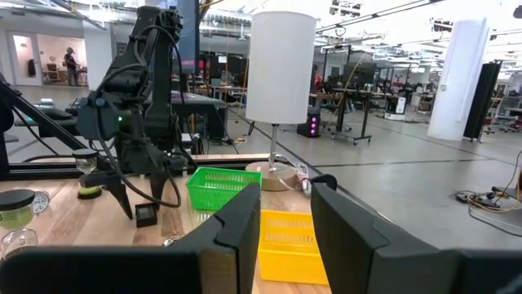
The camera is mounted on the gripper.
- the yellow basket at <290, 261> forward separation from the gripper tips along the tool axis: 18.3cm
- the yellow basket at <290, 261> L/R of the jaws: right
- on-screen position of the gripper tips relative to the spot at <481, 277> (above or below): above
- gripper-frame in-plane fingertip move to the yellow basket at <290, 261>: right 2.8cm, down 20.9cm
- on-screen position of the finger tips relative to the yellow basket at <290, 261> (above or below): above
